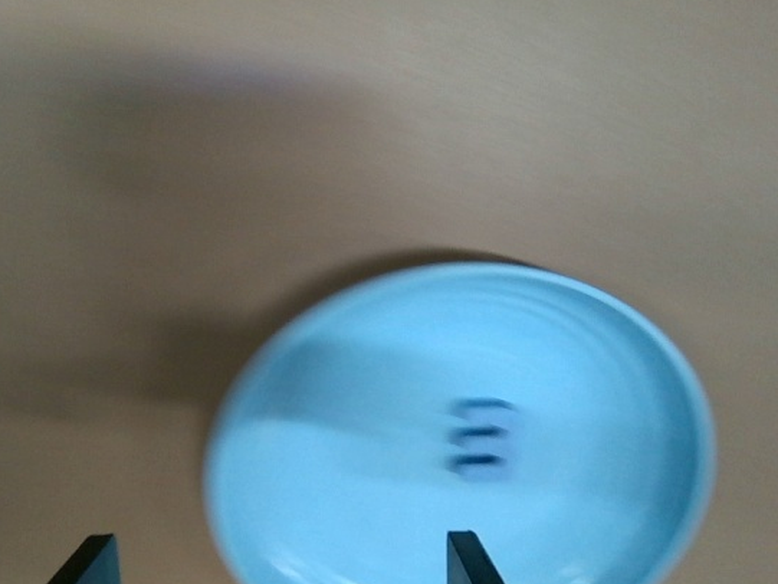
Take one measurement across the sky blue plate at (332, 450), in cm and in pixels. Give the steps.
Actual size: about 19.6 cm
Opposite edges: (210, 523), (706, 399)
Size in the image = sqrt((706 - 210)^2 + (523 - 399)^2) = 511 px
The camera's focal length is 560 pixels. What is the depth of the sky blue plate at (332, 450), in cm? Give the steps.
Distance = focal length * actual size / size in the image = 560 * 19.6 / 511 = 21.5 cm
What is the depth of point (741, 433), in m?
0.237
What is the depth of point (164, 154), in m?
0.196
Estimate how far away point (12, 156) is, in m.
0.197
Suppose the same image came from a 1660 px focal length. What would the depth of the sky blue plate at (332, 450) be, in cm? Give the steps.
Distance = focal length * actual size / size in the image = 1660 * 19.6 / 511 = 63.7 cm
